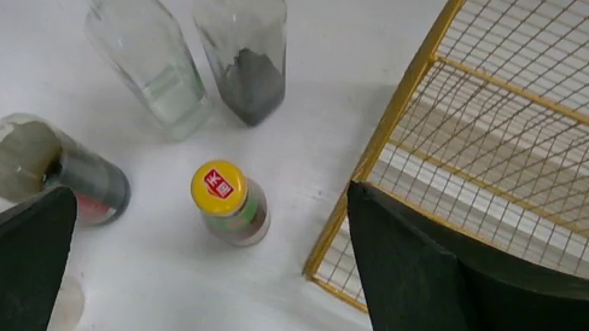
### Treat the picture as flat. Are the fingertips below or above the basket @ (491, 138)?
The fingertips appear below the basket @ (491, 138) in the picture.

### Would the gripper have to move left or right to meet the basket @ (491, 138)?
From what I can see, right.

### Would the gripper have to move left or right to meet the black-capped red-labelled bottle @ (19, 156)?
From what I can see, left.

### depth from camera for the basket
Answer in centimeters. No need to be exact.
Approximately 45 centimeters.

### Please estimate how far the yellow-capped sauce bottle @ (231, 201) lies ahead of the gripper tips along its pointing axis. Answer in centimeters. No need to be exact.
7 centimeters in the pointing direction.

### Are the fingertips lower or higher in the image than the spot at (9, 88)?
In the image, the fingertips appear lower than the spot at (9, 88).

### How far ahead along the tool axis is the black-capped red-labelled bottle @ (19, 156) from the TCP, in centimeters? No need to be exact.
10 centimeters forward.

